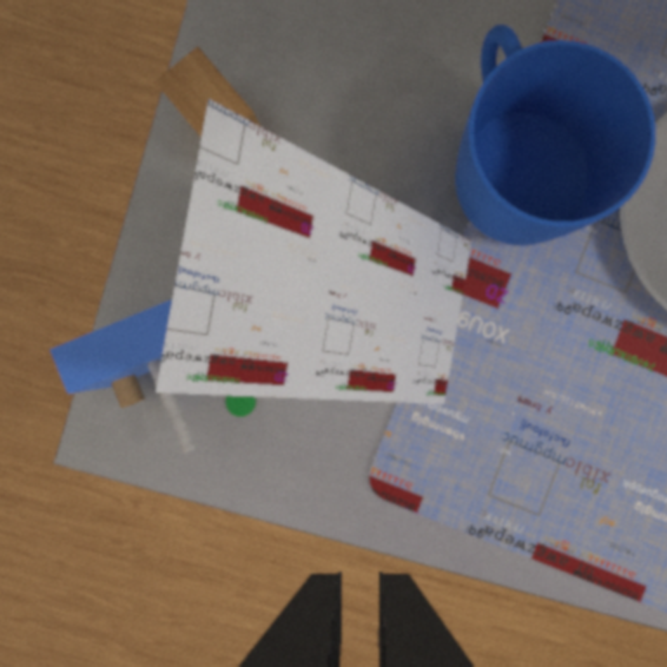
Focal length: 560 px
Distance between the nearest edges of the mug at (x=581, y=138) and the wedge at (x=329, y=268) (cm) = 0.9
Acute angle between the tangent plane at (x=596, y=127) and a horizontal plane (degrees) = 86
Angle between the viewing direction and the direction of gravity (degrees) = 4
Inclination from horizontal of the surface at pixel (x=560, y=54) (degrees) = 89
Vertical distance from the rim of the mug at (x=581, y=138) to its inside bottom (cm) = 7.5
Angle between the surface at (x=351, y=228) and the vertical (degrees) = 38
